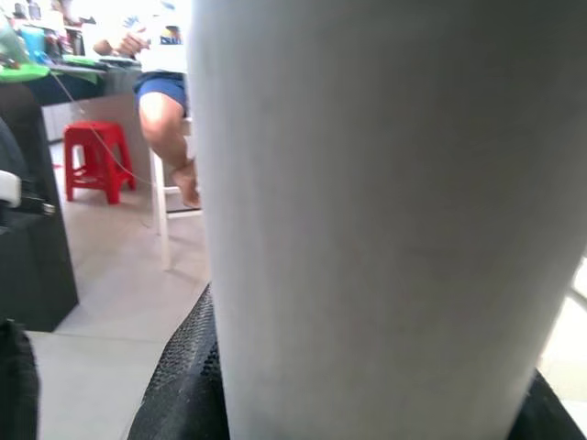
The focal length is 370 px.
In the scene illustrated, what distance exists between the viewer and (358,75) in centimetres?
4.2

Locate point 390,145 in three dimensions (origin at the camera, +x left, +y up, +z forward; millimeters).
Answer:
(-11, 8, 44)

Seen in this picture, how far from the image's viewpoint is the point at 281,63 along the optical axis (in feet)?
0.143

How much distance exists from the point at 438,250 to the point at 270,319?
0.085 ft

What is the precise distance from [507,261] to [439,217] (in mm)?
12

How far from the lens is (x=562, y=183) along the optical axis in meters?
0.046

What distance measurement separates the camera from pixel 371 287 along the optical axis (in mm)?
51

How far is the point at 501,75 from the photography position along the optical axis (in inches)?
1.61

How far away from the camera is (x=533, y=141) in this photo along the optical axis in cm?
4.4

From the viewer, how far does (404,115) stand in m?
0.043

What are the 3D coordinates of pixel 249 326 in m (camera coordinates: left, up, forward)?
(0.007, -0.017, 0.057)

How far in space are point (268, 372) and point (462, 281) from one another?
0.105 feet

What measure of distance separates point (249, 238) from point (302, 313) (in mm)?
13

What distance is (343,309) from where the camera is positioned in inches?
2.05

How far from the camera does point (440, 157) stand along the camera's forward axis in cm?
4.4

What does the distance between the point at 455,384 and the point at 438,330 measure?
1.1 centimetres

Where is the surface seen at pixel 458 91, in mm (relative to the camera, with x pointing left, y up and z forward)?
(-19, 14, 42)
